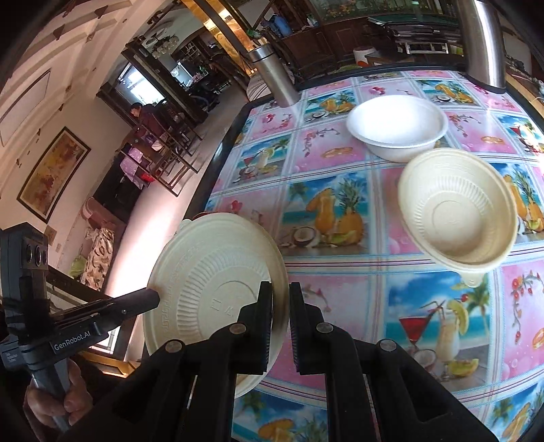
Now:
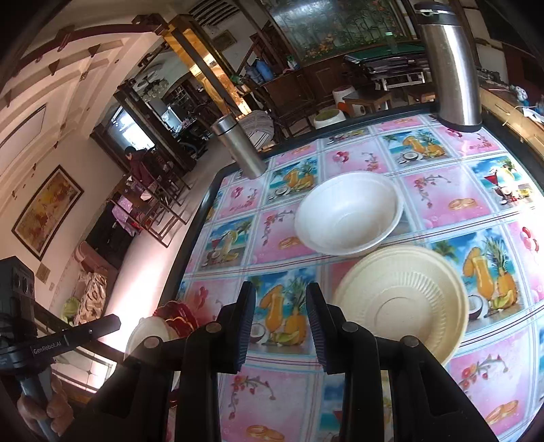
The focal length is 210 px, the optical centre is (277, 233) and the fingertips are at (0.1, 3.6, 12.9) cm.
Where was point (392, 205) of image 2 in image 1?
[437, 121]
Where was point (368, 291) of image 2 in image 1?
[423, 192]
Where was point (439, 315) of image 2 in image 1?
[488, 221]
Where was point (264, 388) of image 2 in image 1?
[316, 298]
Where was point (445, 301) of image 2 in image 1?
[493, 207]
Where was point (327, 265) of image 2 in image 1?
[378, 170]
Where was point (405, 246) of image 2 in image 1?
[456, 149]
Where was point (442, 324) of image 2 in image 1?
[492, 230]
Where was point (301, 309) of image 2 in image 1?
[356, 208]
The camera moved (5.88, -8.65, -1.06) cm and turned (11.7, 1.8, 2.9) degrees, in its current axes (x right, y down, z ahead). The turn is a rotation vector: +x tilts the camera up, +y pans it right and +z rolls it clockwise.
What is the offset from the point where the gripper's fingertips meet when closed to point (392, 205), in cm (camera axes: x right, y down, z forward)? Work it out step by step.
Match in image 1: (437, 121)
Lens distortion: too large to triangulate
Depth by eye ≈ 24.3 cm
Right of the camera ≈ 15.1 cm
Down from the camera ≈ -3.7 cm
From the fingertips = (right, down, depth) - fingertips = (15.1, -3.7, 24.3) - (0.1, 3.6, 12.9) = (15.0, -7.3, 11.4) cm
If I closed now, would that point be between the fingertips? no
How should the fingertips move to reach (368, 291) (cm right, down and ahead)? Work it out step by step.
Match in image 1: (423, 192)
Lens distortion: too large to triangulate
Depth by eye ≈ 22.1 cm
Right of the camera ≈ 10.6 cm
Down from the camera ≈ 6.8 cm
From the fingertips = (right, down, depth) - fingertips = (10.6, 6.8, 22.1) - (0.1, 3.6, 12.9) = (10.5, 3.2, 9.2) cm
If I closed now, would that point be between the fingertips? no
